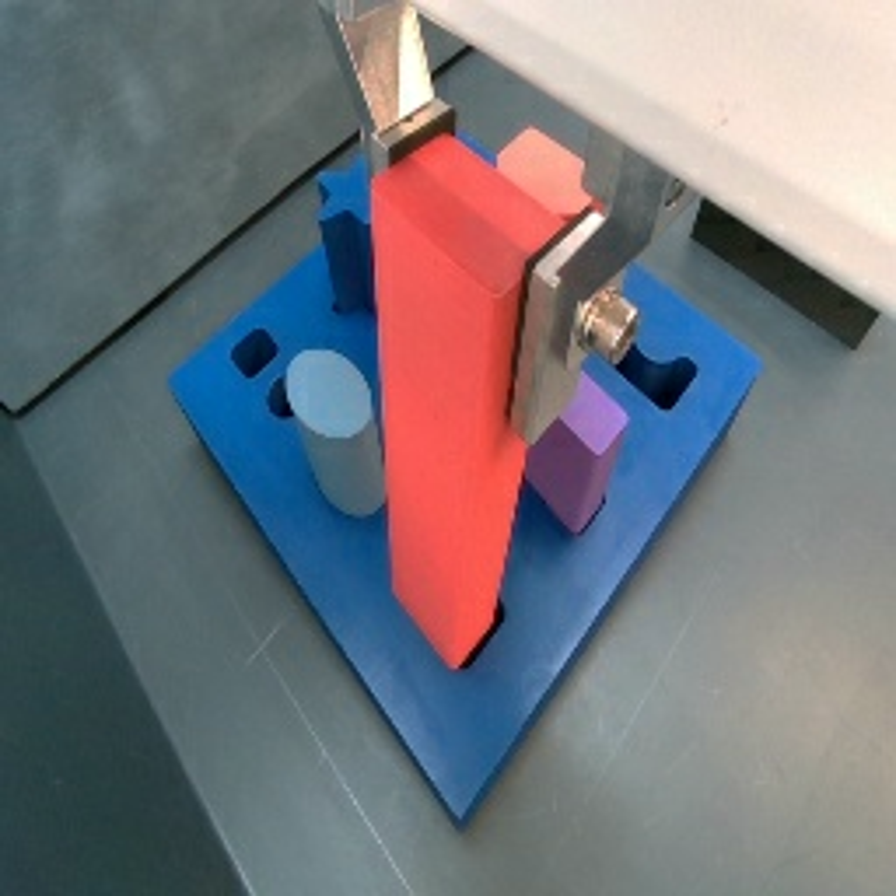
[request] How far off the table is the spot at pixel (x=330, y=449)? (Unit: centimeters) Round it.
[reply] roughly 9 cm
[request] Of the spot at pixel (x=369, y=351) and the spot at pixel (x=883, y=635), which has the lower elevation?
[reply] the spot at pixel (x=883, y=635)
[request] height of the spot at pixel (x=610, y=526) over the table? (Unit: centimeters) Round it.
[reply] roughly 5 cm
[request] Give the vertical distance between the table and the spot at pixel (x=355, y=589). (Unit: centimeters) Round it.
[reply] roughly 5 cm
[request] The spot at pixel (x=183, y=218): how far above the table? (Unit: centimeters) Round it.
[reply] roughly 2 cm
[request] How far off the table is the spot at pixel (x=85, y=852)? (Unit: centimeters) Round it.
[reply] roughly 7 cm
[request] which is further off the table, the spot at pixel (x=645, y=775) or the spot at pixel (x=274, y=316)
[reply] the spot at pixel (x=274, y=316)
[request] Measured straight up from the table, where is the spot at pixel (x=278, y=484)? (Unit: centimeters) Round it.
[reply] roughly 5 cm
